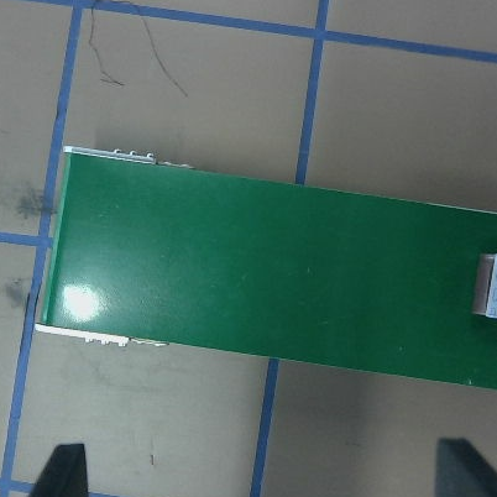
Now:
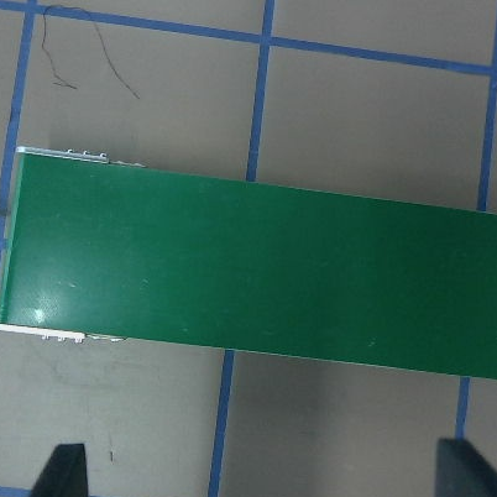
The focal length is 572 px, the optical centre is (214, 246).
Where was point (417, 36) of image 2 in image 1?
[481, 30]
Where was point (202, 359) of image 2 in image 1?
[245, 366]
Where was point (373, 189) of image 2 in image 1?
[430, 193]
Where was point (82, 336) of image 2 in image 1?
[125, 340]
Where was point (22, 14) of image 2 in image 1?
[70, 8]
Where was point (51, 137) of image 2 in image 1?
[97, 136]
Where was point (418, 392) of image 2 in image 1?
[471, 406]
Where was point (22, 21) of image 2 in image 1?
[70, 16]
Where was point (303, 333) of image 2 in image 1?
[353, 344]
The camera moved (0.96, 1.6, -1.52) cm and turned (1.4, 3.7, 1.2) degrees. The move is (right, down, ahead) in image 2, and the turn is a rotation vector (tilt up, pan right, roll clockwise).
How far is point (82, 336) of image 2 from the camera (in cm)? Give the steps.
In image 1: (125, 340)
Lens distortion: small
With the camera's turn undone = (125, 340) rotated by (-1.4, -3.7, -1.2) degrees = (88, 358)
Shift in y = 358 - 336 = 22 px
Pixels from centre = 358 - 246 = 112 px
Depth = (focal length * move down - pixels from centre * move ahead) / shift = (572 * 1.6 - 112 * (-1.52)) / 22 = (915.2 - (-170.24)) / 22 = 1085.44 / 22 = 49.3 cm
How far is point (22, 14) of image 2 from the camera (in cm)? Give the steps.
In image 1: (70, 8)
Lens distortion: small
With the camera's turn undone = (70, 8) rotated by (-1.4, -3.7, -1.2) degrees = (27, 23)
Shift in y = 23 - 14 = 9 px, too small to triangulate
Depth: about 58.0 cm
